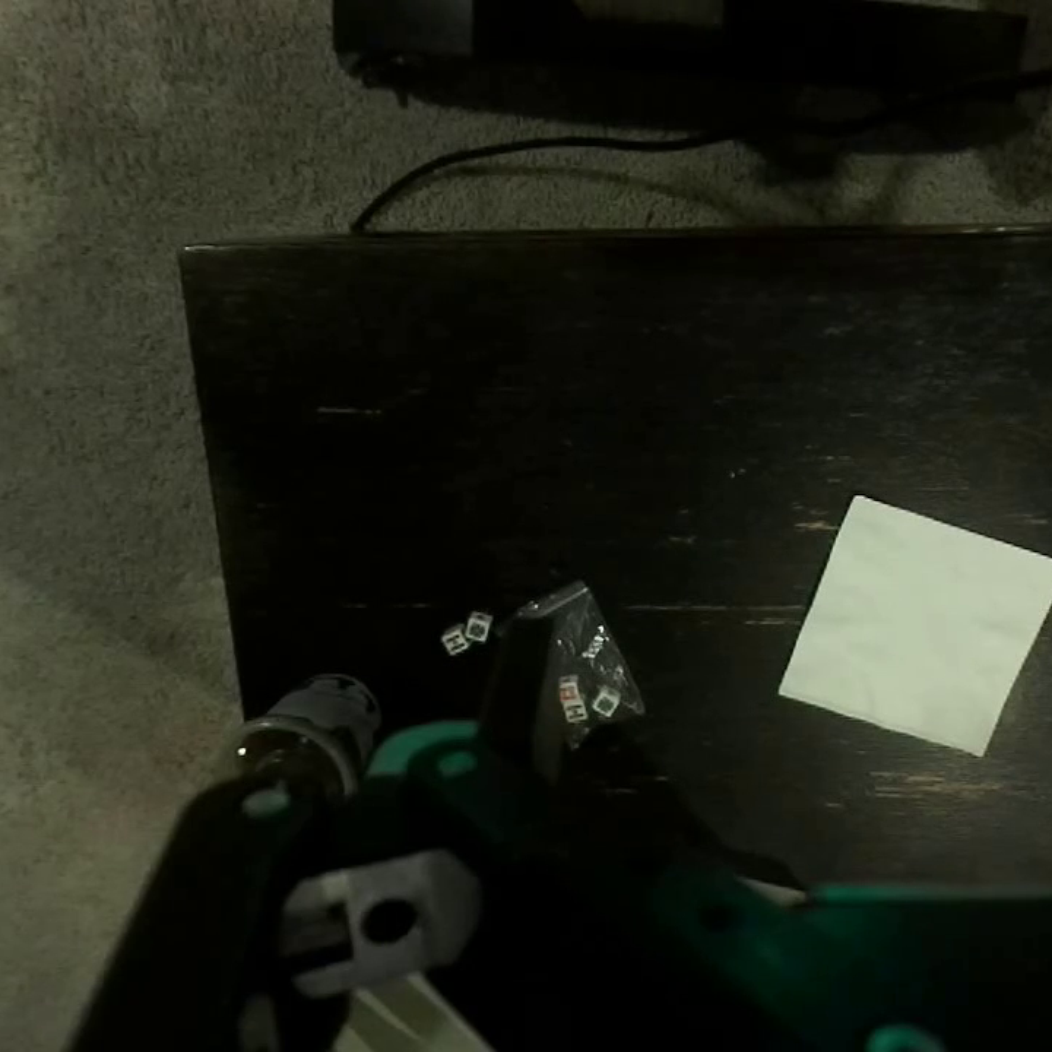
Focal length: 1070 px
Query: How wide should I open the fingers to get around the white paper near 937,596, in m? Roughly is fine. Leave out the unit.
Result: 0.16
